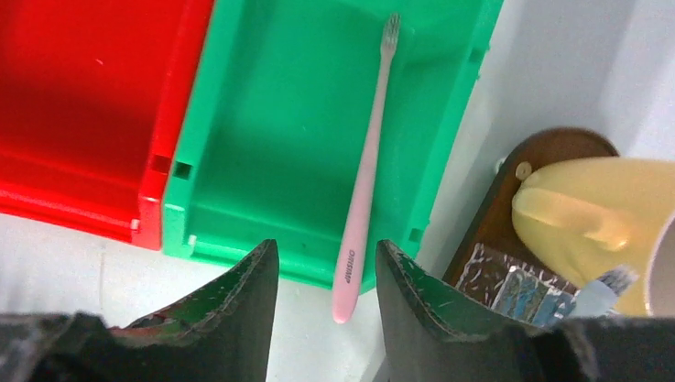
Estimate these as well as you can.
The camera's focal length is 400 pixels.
[INFO] true distance the spot at pixel x=179, y=3 to the spot at pixel x=385, y=115: 13.5 cm
[INFO] camera proximity the spot at pixel x=27, y=90 vs the spot at pixel x=509, y=127: the spot at pixel x=27, y=90
[INFO] distance the spot at pixel x=27, y=90 to the spot at pixel x=257, y=260: 19.3 cm
[INFO] sensor-to-spot at pixel x=223, y=141 distance: 23.6 cm
[INFO] the spot at pixel x=385, y=115 z-depth: 24.7 cm
